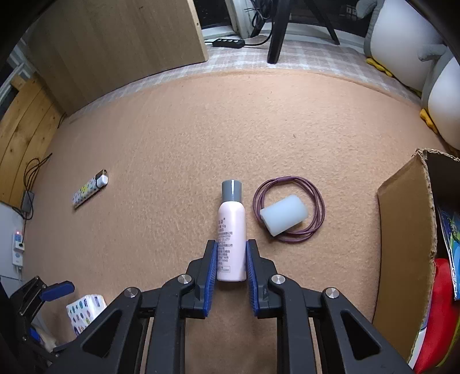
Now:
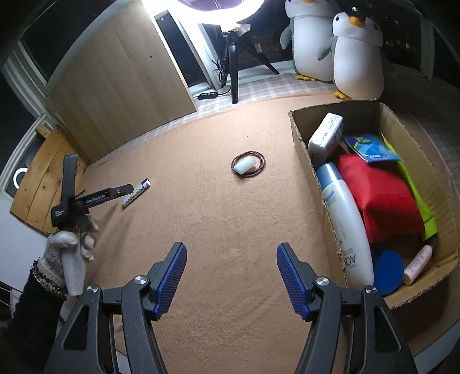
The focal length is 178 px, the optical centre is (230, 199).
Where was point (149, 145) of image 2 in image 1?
[124, 105]
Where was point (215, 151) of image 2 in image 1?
[224, 148]
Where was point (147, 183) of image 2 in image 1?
[102, 179]
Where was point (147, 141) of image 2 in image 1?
[123, 99]
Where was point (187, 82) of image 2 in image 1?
[201, 20]
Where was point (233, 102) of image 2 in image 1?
[270, 62]
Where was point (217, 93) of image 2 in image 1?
[243, 43]
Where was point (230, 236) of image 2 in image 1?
[226, 344]
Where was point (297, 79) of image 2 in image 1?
[367, 63]
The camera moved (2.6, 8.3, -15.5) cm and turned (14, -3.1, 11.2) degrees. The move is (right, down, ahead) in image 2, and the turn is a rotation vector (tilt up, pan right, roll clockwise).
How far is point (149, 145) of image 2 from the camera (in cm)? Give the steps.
In image 1: (124, 105)
Lens distortion: too large to triangulate
Depth ≈ 42.5 cm
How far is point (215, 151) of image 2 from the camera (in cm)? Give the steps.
In image 1: (224, 148)
Lens distortion: small
Corrected for the turn = (224, 148) rotated by (-14, 3.1, -11.2) degrees = (228, 194)
Parallax in y = 194 - 151 = 43 px
Pixels from centre = 194 - 199 = -5 px
Depth = (focal length * move down - pixels from centre * move ahead) / parallax = (178 * 8.3 - (-5) * (-15.5)) / 43 = (1477.4 - 77.5) / 43 = 1399.9 / 43 = 32.6 cm
